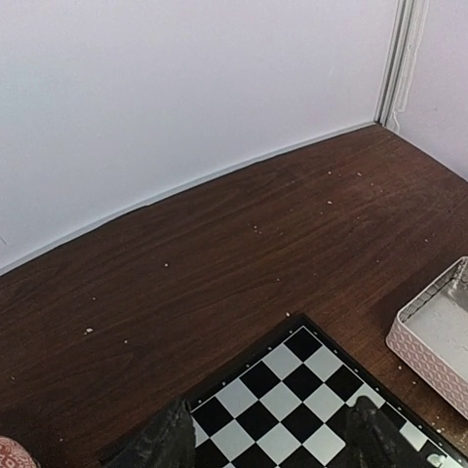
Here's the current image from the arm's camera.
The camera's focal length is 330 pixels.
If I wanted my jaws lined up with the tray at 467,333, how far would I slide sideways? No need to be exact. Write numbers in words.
right by twenty-six centimetres
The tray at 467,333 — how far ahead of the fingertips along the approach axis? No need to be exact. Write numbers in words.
twenty-two centimetres
